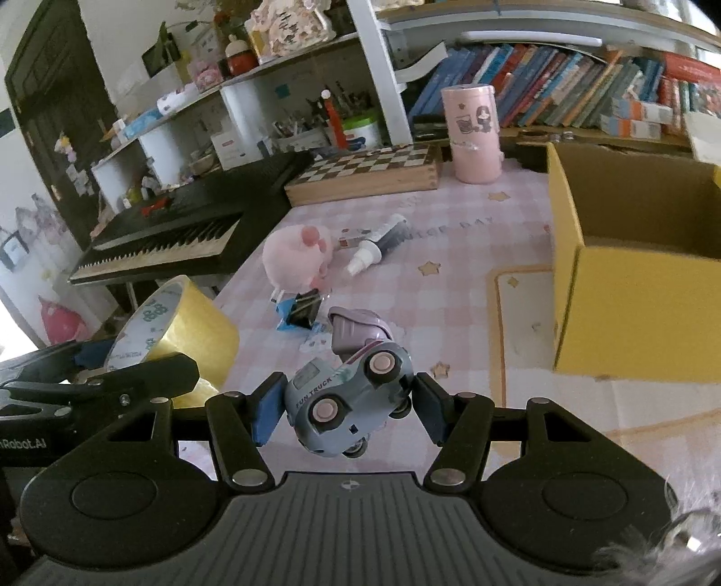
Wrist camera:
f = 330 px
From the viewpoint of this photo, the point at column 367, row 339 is 139 mm away.
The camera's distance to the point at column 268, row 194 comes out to 636 mm.
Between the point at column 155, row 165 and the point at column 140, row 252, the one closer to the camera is the point at column 140, row 252.
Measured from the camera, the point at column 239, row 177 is 765 mm away.
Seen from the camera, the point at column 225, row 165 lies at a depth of 909 mm.
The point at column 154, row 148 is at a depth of 916 mm.
